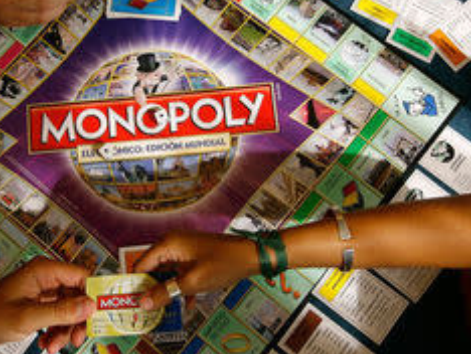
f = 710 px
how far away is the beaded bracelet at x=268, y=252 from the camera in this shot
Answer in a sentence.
That's 29.6in.
